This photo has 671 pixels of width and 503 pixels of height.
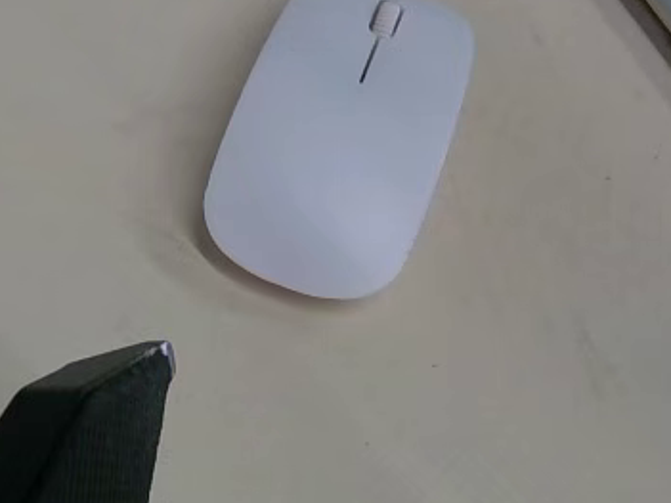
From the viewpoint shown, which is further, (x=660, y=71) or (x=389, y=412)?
(x=660, y=71)

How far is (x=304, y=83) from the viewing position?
0.195m

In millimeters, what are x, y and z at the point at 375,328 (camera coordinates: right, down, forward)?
(10, 19, 183)

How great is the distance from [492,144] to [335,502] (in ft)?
0.364

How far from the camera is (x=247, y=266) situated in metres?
0.182

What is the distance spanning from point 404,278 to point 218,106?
70 mm

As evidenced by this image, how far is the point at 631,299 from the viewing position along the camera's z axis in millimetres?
196

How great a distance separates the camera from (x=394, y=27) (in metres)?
0.208

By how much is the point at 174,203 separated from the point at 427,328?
0.070 meters

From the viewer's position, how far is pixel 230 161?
0.609 feet

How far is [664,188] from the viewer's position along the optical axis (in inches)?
8.47

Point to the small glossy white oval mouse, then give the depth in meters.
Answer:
(341, 129), 0.188 meters

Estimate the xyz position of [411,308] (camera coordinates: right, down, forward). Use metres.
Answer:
(0.019, 0.014, 0.187)

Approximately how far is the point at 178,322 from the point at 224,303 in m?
0.012

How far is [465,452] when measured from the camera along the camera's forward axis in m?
0.170

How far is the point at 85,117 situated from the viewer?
0.200 m
